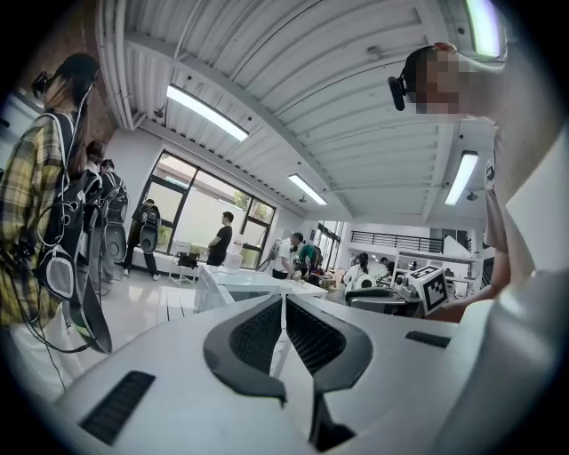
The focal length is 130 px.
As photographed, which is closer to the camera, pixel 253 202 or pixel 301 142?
pixel 301 142

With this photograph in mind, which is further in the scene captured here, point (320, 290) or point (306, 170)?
point (306, 170)

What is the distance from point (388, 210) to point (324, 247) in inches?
110.24

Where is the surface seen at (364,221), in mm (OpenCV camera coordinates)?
(2463, -206, 3832)

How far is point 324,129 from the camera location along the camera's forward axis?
5.313 feet

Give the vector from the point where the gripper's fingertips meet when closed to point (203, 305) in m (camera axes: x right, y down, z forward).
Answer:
(-0.389, 0.306, 0.408)

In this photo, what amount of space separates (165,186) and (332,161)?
370.4 cm

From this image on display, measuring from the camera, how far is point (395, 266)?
244.2 cm

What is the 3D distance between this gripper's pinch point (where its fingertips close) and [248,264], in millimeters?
4659

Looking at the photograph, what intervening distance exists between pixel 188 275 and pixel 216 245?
130.1cm

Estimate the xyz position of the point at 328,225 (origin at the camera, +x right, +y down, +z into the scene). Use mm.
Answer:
(1736, -121, 5215)

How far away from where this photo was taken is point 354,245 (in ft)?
18.503

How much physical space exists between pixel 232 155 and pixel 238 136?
135.2cm

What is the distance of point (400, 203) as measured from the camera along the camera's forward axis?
2684mm

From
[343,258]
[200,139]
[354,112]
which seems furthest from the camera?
[343,258]

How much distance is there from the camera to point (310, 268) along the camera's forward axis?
533.6cm

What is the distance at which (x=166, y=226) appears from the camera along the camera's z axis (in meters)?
2.550

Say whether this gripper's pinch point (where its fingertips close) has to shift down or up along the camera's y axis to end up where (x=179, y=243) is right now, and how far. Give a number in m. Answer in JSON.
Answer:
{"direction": "down", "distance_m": 0.277}

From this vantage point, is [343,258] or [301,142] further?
[343,258]

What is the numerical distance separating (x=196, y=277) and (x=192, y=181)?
2.366 meters

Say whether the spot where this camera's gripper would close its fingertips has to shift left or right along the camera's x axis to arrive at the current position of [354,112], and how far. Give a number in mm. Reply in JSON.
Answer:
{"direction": "right", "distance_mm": 831}

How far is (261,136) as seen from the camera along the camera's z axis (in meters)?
2.048

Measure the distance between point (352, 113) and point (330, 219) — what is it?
141.94 inches

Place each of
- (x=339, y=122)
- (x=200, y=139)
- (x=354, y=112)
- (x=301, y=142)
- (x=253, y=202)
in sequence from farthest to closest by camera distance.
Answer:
1. (x=253, y=202)
2. (x=200, y=139)
3. (x=301, y=142)
4. (x=339, y=122)
5. (x=354, y=112)

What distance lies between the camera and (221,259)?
234.2cm

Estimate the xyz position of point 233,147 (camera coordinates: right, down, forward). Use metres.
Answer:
(-1.085, -1.712, 2.466)

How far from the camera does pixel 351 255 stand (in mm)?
5708
